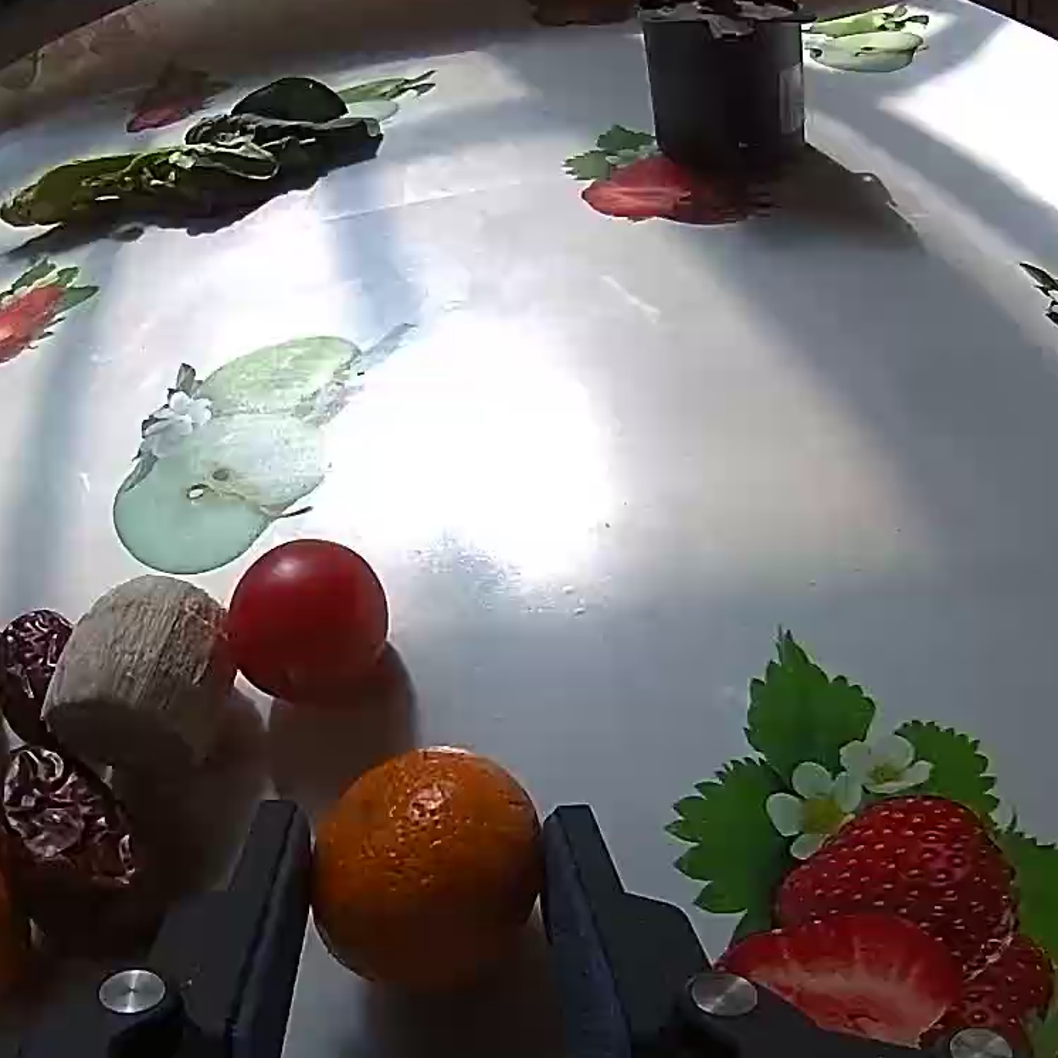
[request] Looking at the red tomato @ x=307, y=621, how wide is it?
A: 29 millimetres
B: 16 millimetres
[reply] A: 29 millimetres
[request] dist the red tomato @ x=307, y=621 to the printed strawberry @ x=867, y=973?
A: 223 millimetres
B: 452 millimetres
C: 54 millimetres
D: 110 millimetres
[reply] D: 110 millimetres
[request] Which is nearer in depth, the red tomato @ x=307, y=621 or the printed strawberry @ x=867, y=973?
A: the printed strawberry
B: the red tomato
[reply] A: the printed strawberry
